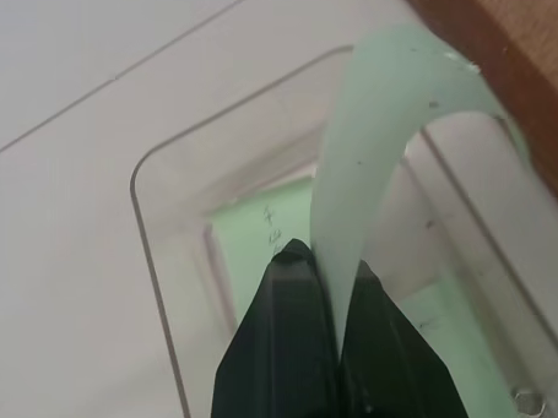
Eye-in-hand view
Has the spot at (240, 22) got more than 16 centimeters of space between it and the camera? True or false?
true

